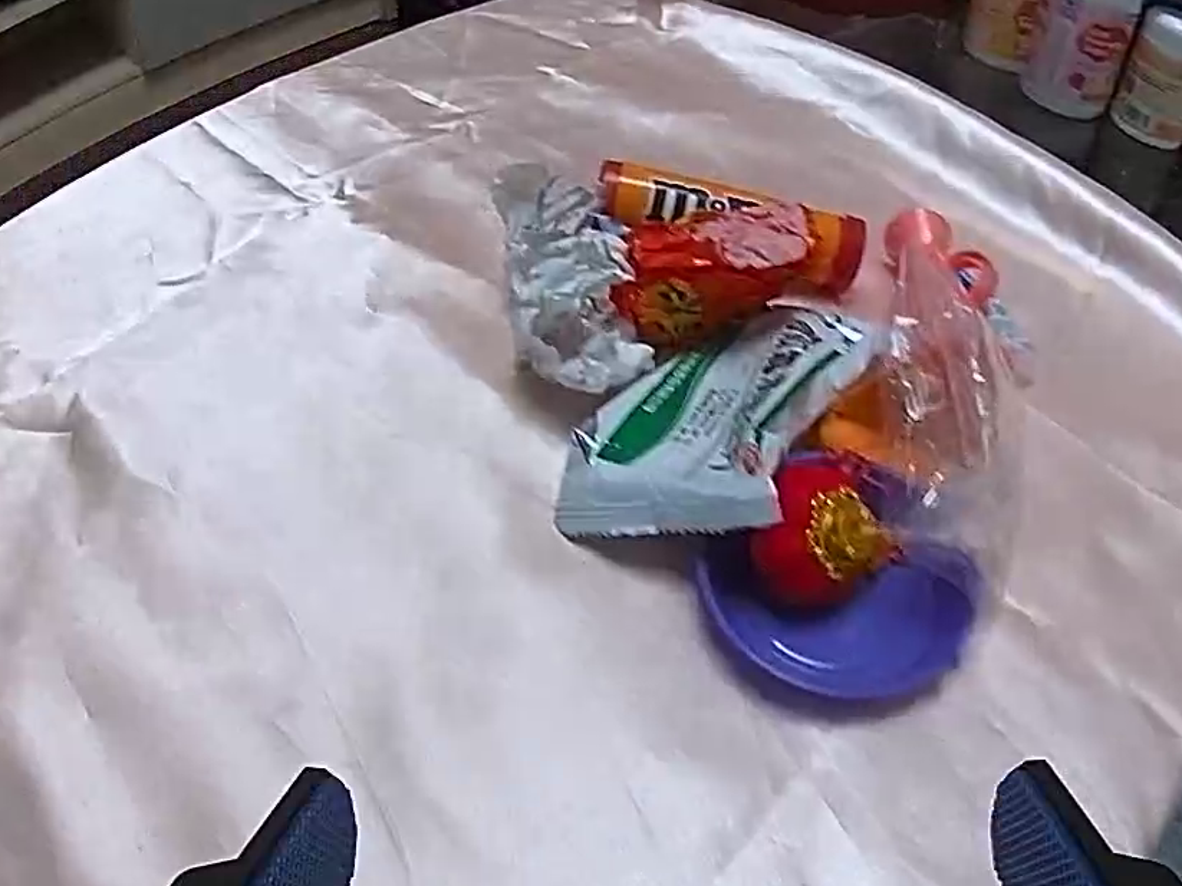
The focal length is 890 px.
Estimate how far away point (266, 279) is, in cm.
30.8
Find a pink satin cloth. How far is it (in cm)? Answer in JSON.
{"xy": [105, 504], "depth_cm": 24.3}
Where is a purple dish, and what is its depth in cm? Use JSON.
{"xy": [838, 641], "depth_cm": 23.5}
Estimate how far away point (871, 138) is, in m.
0.392
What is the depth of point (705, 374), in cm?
26.5
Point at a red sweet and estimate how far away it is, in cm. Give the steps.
Position in the image: (823, 533)
Endpoints: (788, 462), (844, 599)
Size in pixels = sqrt((844 - 788)**2 + (599 - 462)**2) = 148 px
True size ~ 3.9 cm
Distance = focal length * true size / size in pixels = 890 * 3.9 / 148 = 23.5 cm
